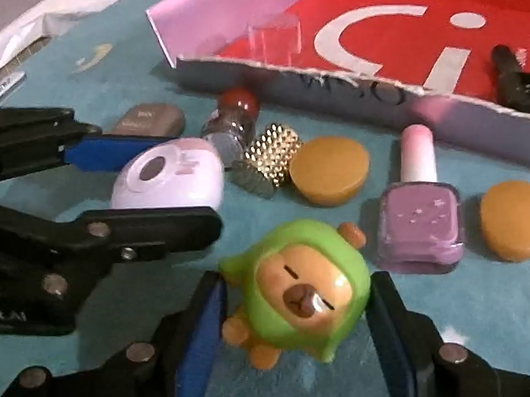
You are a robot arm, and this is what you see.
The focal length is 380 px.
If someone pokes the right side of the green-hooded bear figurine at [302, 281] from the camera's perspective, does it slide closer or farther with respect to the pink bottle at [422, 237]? farther
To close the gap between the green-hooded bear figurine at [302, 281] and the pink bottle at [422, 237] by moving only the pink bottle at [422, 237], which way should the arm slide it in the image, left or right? left
